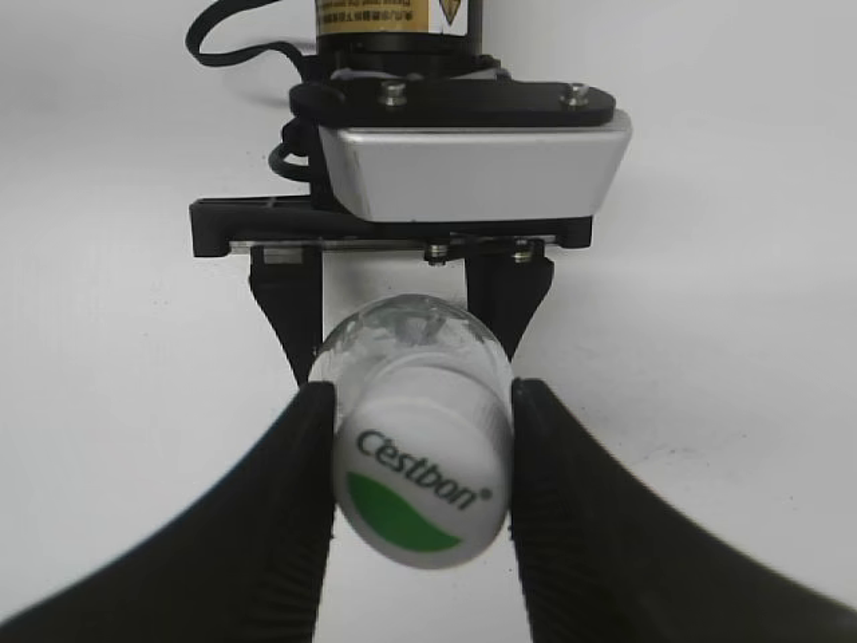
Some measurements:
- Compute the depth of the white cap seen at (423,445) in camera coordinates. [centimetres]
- 10.0 cm
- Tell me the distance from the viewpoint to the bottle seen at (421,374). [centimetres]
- 10.9 cm
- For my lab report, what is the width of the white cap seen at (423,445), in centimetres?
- 2.8 cm
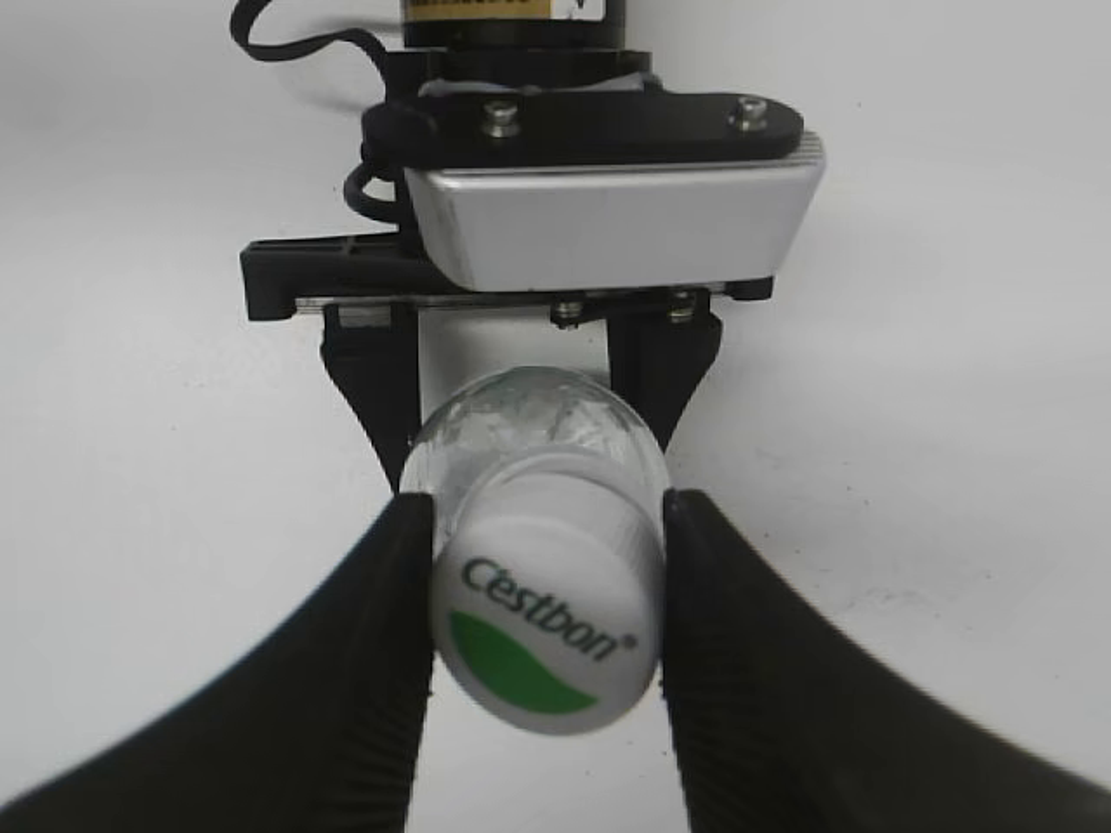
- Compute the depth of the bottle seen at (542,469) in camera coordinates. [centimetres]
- 11.4 cm
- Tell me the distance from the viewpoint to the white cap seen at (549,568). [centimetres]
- 10.0 cm
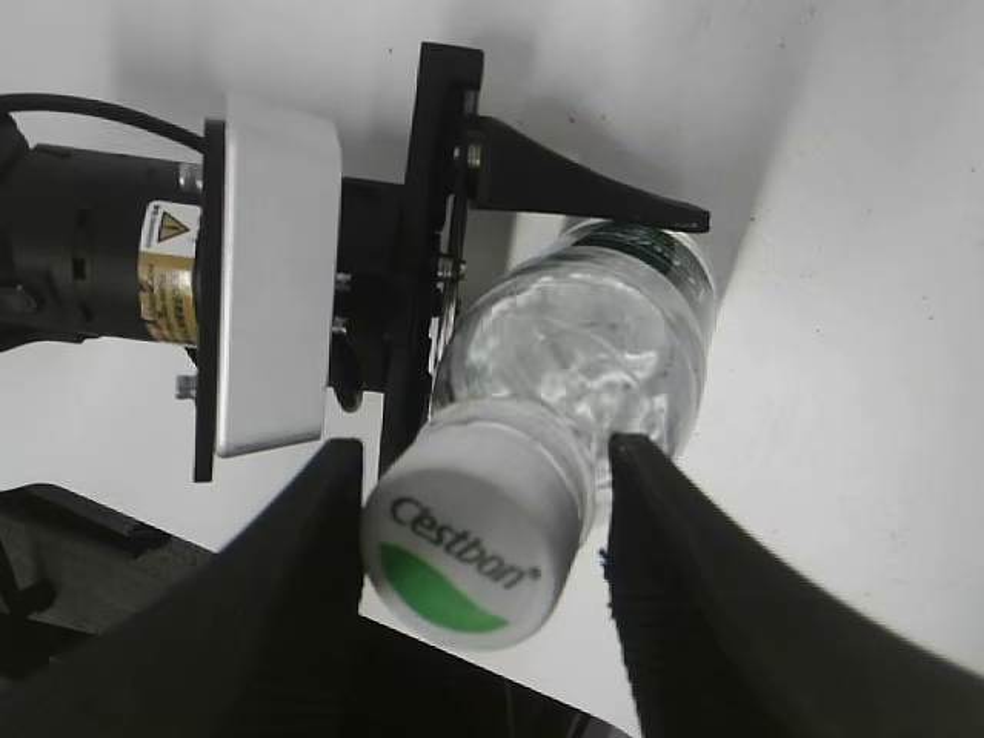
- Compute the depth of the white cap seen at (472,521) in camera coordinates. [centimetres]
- 10.2 cm
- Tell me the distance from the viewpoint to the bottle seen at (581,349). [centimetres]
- 15.3 cm
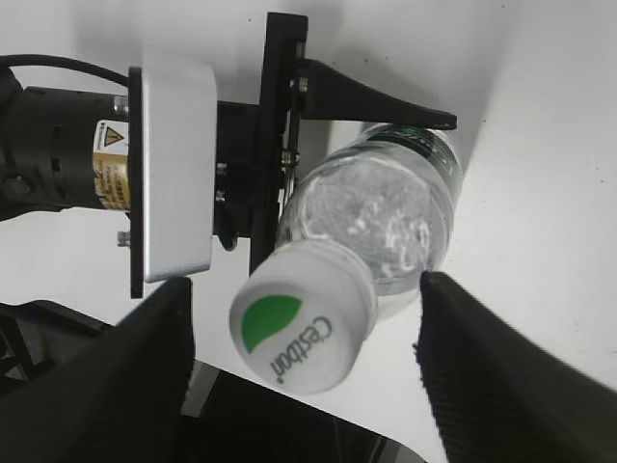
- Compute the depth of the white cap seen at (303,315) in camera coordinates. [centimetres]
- 10.3 cm
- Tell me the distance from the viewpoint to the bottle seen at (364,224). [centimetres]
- 14.5 cm
